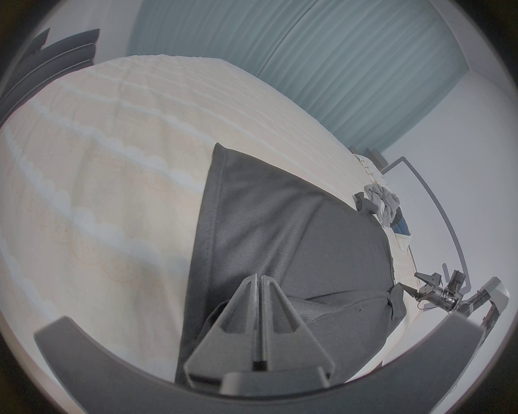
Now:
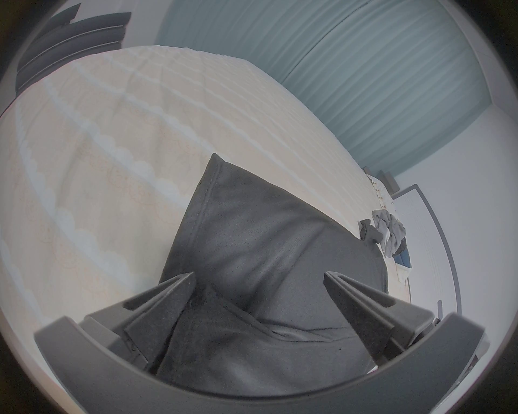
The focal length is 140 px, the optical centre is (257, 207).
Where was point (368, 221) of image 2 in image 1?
[362, 193]
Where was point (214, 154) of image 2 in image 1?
[217, 144]
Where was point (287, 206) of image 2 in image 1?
[288, 182]
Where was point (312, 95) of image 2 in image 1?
[289, 83]
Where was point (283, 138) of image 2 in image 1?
[272, 127]
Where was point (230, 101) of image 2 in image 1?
[217, 98]
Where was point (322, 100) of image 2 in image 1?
[300, 88]
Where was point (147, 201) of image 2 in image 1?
[166, 189]
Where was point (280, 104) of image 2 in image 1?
[262, 96]
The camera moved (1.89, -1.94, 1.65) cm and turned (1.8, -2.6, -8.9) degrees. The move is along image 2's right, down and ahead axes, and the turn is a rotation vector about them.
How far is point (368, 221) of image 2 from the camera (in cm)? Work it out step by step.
Same point in image 1: (362, 193)
Lens distortion: too large to triangulate
Estimated depth ≈ 35.0 cm
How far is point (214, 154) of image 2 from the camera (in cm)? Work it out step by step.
Same point in image 1: (217, 144)
Lens distortion: small
Without the rotation = (217, 144) rotated by (-1.8, 2.6, 8.9) degrees = (234, 145)
Disparity in x = 234 − 214 = 20 px
Pixels from centre = 234 − 257 = -23 px
Depth = (focal length × move right − pixels from centre × move ahead) ÷ disparity = (140 × 1.89 − (-23) × 1.65) ÷ 20 = (264.6 − (-37.95)) ÷ 20 = 302.55 ÷ 20 = 15.1 cm
